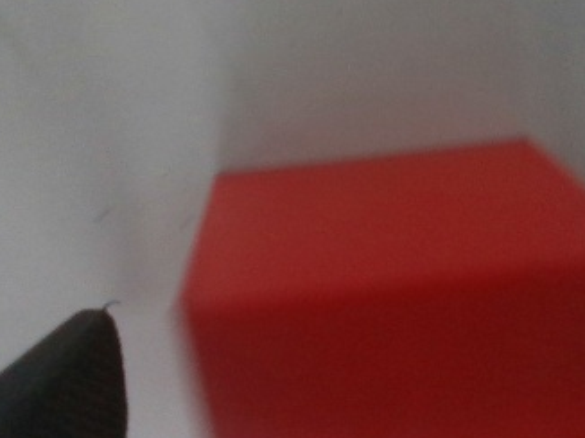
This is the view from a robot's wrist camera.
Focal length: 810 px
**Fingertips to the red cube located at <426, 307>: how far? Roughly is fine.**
0.03 m

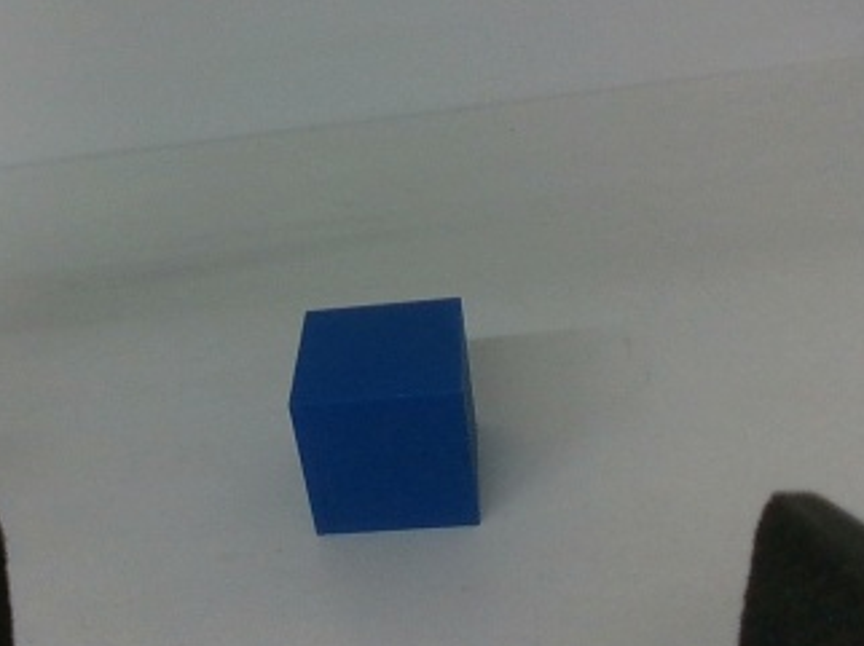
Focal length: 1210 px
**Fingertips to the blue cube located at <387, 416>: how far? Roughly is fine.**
0.22 m

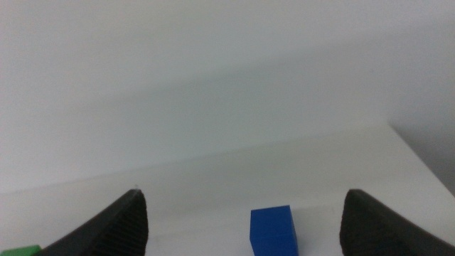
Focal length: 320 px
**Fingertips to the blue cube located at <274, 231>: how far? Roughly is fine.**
0.26 m

